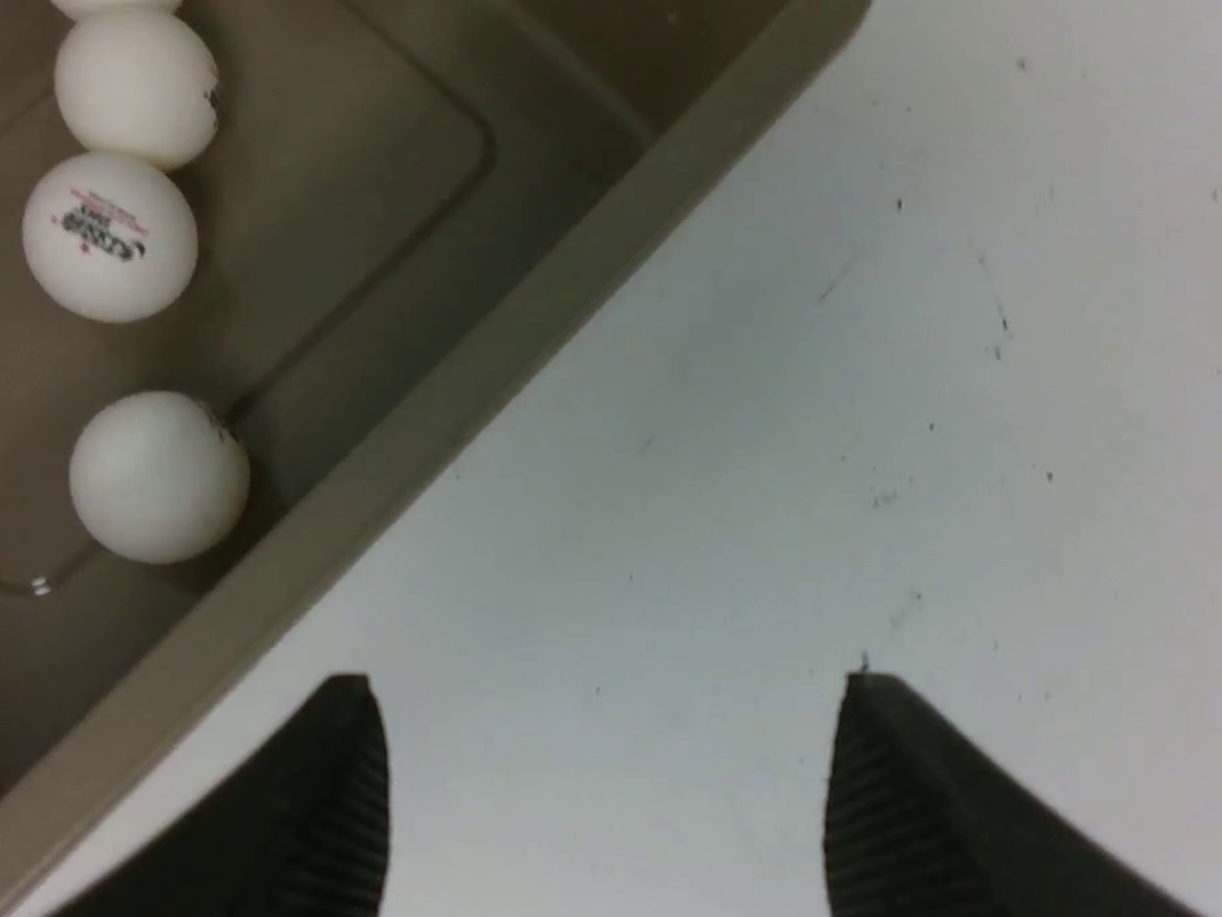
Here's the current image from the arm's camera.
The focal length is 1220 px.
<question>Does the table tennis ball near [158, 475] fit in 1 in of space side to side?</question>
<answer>no</answer>
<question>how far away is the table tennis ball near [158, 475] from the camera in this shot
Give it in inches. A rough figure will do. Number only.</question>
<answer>11</answer>
